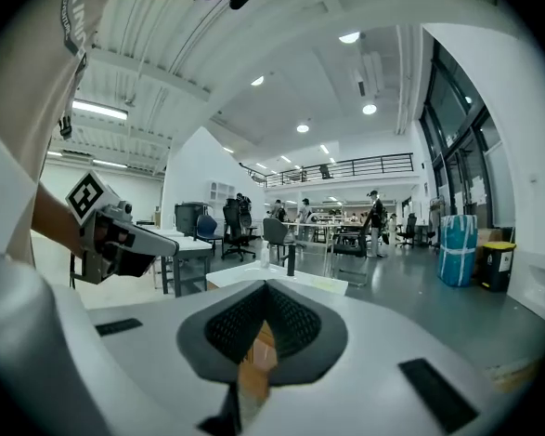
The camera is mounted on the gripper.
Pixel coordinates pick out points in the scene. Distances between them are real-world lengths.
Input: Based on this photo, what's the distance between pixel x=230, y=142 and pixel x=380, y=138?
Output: 8.03 metres
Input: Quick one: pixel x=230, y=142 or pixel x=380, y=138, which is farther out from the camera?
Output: Pixel x=230, y=142
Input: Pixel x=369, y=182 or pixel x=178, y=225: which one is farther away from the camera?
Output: Pixel x=369, y=182
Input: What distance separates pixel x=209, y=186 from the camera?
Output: 3.79 metres
